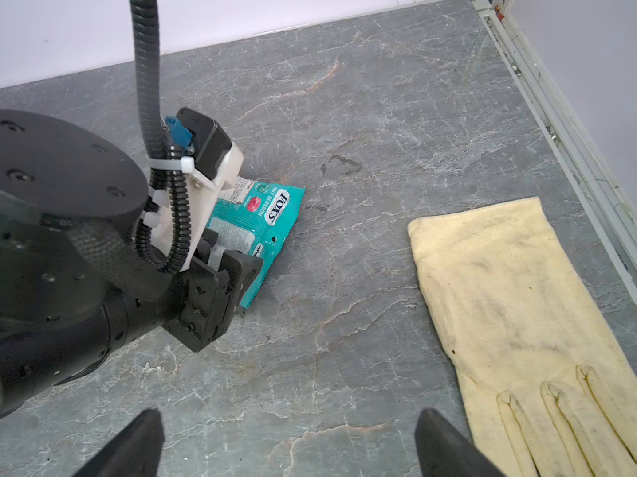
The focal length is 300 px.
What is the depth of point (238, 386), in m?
0.280
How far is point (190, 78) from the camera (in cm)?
49.7
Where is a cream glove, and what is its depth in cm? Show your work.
Position in the image: (525, 322)
Opposite edges: (463, 404), (606, 322)
Size in the image = √((606 − 463)² + (404 − 322)²) = 165 px
True size ≈ 13.9 cm
Depth = focal length × true size ÷ size in the image = 300 × 13.9 ÷ 165 = 25.3 cm
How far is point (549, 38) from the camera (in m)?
0.424
